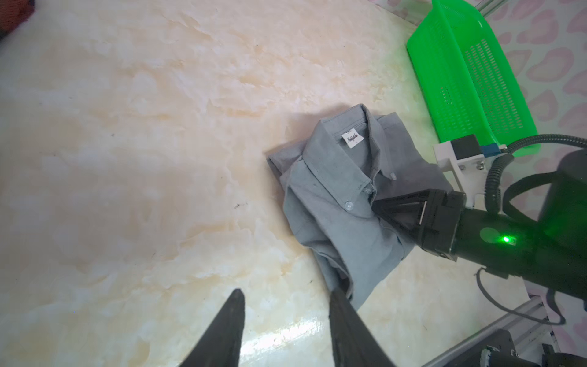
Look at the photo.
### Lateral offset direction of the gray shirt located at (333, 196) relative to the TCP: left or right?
It's right for the gray shirt located at (333, 196).

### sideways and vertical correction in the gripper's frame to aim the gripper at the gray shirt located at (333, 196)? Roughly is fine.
Move 3 inches right and 2 inches down.

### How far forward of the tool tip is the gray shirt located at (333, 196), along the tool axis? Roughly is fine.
7 inches in the pointing direction.

